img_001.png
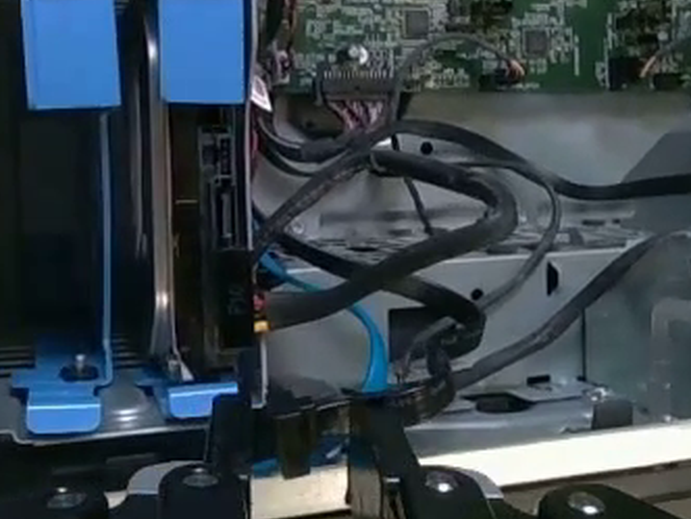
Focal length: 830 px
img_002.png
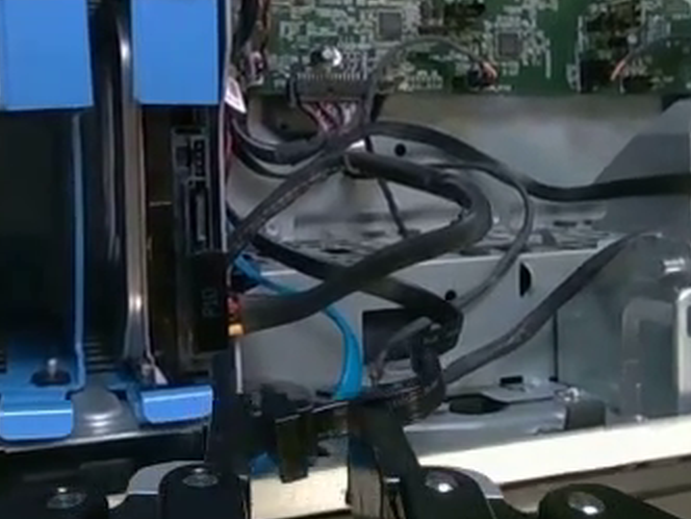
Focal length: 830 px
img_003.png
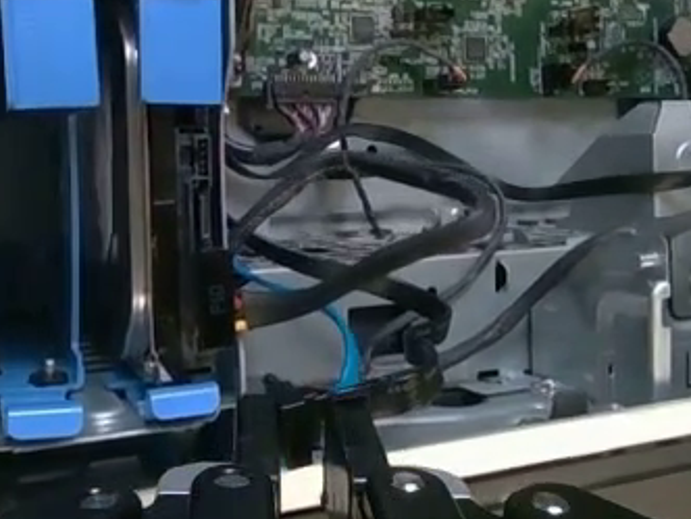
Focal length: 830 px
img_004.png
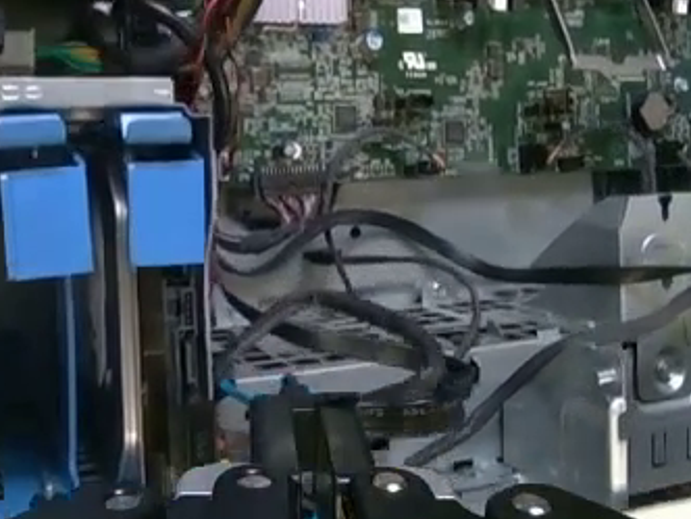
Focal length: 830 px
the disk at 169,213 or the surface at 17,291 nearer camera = the disk at 169,213
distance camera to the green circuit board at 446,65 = 15.7 in
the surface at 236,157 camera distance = 13.9 in
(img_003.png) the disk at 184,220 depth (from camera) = 7.6 in
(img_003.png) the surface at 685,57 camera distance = 17.3 in
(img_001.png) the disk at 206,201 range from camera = 7.6 in
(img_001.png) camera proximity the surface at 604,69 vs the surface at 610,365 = the surface at 610,365
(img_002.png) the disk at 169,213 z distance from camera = 7.5 in
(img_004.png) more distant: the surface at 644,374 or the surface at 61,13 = the surface at 644,374
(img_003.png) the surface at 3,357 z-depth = 9.0 in
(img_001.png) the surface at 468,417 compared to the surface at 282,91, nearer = the surface at 468,417
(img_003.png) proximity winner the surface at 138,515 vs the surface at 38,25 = the surface at 138,515
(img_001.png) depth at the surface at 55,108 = 6.9 in
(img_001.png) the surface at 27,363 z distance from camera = 9.0 in
